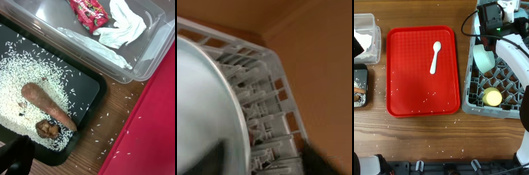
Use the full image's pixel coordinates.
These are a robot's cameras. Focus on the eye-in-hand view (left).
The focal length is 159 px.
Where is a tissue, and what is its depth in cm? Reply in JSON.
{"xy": [121, 23], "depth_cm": 32.4}
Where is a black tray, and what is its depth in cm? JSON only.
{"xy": [87, 89], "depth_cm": 32.6}
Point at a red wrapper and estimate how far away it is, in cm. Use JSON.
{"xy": [89, 10], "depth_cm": 31.0}
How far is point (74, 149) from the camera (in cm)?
32.1
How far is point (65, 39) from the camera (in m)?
0.270
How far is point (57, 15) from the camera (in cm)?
31.4
